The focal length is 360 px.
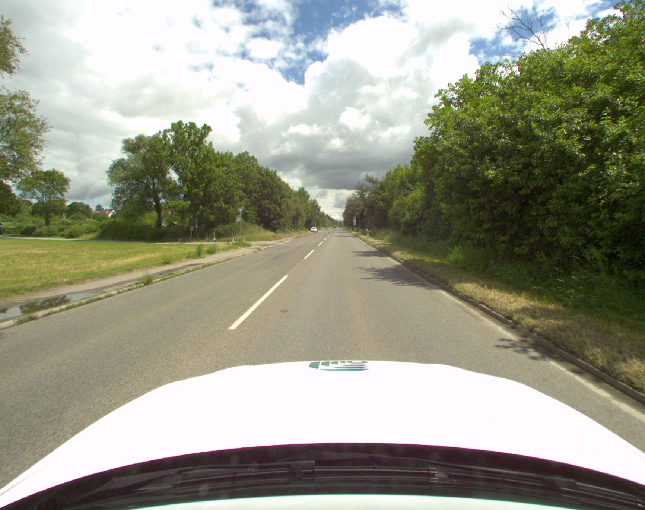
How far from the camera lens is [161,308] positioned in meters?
7.50

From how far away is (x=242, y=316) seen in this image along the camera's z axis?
21.1 feet

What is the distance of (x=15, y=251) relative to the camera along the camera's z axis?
34328mm

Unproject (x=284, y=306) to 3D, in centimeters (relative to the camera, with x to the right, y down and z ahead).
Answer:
(-72, 95, 709)

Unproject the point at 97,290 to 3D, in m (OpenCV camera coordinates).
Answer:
(-6.45, 0.97, 10.73)

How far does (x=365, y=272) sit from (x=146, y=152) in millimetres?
44898

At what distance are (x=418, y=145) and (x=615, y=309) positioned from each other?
16411mm

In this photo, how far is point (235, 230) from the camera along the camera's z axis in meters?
45.4

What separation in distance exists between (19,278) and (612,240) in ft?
70.6

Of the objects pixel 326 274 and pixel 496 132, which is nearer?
pixel 496 132

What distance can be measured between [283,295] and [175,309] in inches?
87.2

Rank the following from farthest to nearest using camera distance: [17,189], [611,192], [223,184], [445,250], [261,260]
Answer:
1. [223,184]
2. [261,260]
3. [445,250]
4. [17,189]
5. [611,192]

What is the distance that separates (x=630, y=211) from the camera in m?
7.10

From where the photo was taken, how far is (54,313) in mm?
7890

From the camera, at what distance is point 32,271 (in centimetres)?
1893

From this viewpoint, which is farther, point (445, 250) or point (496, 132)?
point (445, 250)

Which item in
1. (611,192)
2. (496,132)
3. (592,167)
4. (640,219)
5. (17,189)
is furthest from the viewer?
(17,189)

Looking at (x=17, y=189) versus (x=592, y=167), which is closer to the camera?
(x=592, y=167)

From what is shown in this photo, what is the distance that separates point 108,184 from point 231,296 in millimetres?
48821

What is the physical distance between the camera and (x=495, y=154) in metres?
9.85

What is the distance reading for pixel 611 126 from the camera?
731 centimetres

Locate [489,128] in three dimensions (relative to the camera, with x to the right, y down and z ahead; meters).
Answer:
(4.70, -3.50, 9.75)

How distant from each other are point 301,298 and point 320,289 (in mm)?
1249
